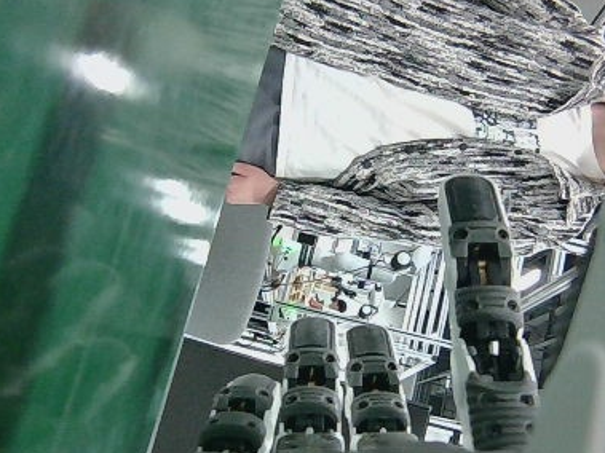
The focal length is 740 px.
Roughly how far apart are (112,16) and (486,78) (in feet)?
3.926

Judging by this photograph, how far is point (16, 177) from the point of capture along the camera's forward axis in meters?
0.092

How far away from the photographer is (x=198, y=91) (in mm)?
172

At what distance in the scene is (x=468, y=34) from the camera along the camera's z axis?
4.081 feet

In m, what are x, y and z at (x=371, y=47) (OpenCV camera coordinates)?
(0.111, -0.289, 1.204)

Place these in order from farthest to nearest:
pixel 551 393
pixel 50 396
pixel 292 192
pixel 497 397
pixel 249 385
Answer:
pixel 292 192
pixel 249 385
pixel 497 397
pixel 50 396
pixel 551 393

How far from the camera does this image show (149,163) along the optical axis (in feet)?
0.480

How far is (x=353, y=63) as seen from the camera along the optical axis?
1196 millimetres

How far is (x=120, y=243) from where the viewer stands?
0.142 m

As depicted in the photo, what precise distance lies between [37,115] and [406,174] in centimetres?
111.3

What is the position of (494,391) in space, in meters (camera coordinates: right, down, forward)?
(0.047, 0.041, 0.180)

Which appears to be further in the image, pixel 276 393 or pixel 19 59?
pixel 276 393

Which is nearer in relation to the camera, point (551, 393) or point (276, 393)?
point (551, 393)

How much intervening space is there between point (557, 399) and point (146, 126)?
0.088m

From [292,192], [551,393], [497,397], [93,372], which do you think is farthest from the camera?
[292,192]

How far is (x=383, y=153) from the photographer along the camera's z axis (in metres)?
1.183

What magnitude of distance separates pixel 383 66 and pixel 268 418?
1049mm

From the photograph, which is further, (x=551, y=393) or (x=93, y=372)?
(x=93, y=372)

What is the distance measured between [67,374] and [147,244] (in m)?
0.042

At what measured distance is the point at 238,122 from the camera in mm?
249

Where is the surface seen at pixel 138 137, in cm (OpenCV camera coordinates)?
(-2.9, -1.6, 13.3)

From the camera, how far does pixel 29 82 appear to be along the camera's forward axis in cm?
8.8

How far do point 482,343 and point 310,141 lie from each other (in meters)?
0.998
